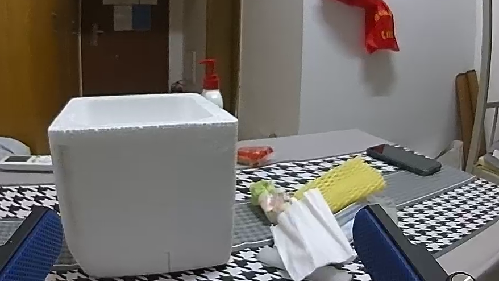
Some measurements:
**Question:** Real-world size check: is the white tissue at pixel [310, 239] or the white foam box at pixel [142, 167] larger?
**Answer:** white foam box

**Question:** Relative position in the image: is the white foam box at pixel [142, 167] right or left of the white tissue?
**Answer:** left

**Question:** what's the camera-frame offset from the yellow cloth at pixel [351, 180] to the white foam box at pixel [142, 167] (left/right, up/down, forward/back)? (Unit: centimeters) Use signs: + is left and up and forward.
**Answer:** (24.7, 4.3, -11.9)

**Question:** Determine whether the white tissue is down or up from the white foam box at pixel [142, 167] in the image.
**Answer:** down

